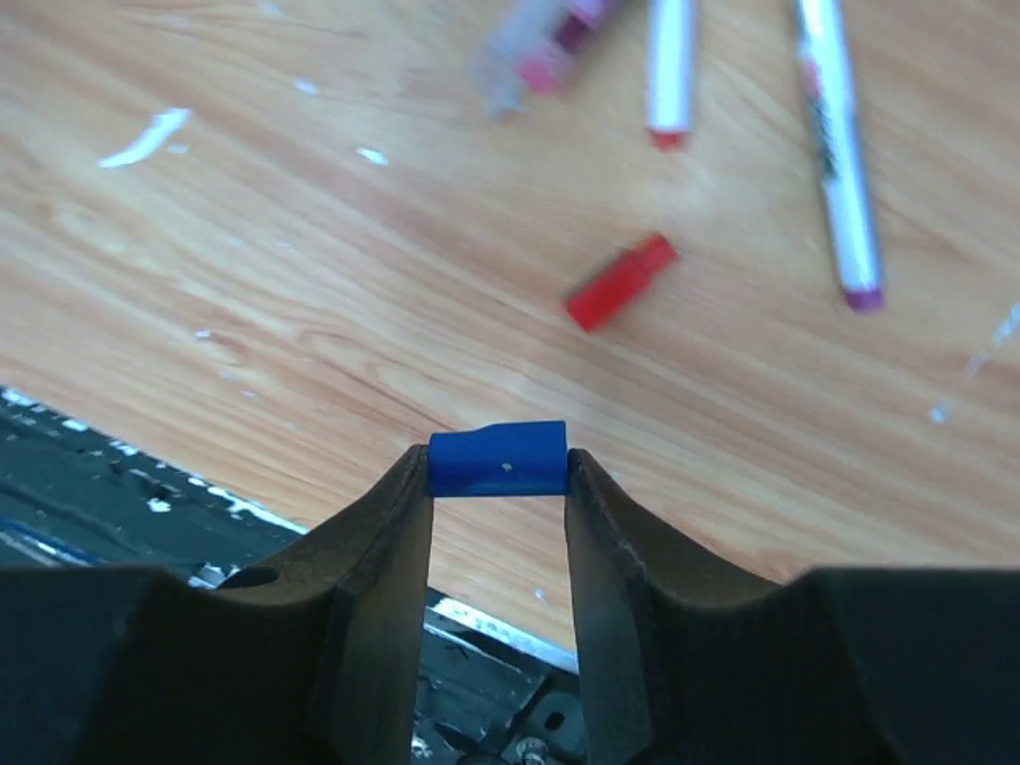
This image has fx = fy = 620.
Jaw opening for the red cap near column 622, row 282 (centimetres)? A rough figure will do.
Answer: 1 cm wide.
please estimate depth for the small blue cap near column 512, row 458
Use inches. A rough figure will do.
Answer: Its depth is about 5 in.
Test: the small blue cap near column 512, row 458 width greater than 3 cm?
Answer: No
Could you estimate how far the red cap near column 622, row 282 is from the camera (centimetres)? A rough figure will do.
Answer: Approximately 17 cm.
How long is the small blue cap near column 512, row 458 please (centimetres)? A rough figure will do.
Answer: Somewhere around 3 cm.
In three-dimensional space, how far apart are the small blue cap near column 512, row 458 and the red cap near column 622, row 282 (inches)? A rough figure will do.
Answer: approx 3 in
